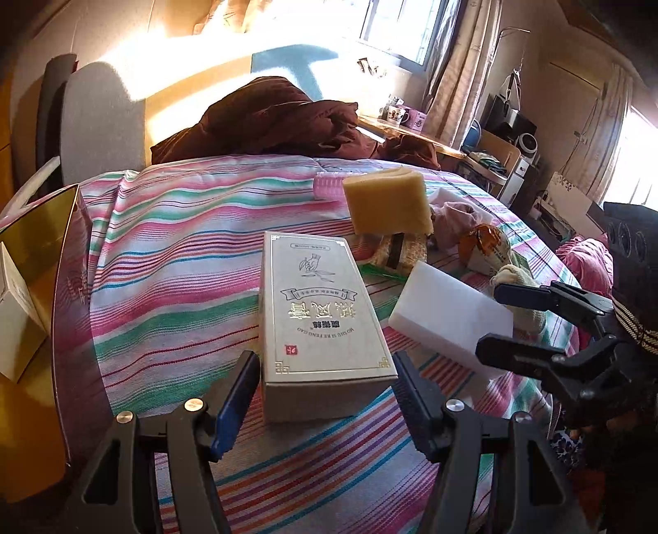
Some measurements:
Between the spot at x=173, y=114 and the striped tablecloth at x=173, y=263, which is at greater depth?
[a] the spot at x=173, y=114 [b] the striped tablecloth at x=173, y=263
a
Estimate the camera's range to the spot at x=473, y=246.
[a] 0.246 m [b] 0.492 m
a
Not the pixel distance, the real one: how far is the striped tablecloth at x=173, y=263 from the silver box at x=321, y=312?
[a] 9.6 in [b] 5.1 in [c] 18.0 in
b
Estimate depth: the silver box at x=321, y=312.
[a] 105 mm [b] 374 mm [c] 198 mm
a
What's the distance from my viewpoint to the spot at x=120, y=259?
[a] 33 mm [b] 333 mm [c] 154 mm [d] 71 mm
c
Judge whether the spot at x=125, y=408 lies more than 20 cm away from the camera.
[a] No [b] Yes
a
